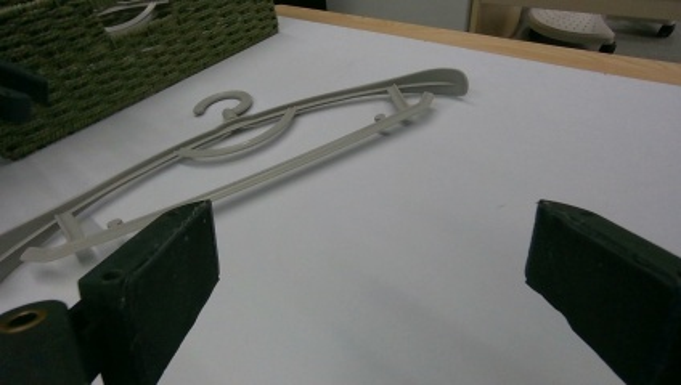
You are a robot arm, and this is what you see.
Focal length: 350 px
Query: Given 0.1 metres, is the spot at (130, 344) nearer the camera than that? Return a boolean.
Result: true
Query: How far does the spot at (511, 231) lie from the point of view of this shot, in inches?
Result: 8.7 inches
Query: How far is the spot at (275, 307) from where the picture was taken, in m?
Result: 0.204 metres
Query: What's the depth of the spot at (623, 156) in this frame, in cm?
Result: 25.6 centimetres
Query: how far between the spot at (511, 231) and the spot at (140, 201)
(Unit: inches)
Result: 11.1 inches
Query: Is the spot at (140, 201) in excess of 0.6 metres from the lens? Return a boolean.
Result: false
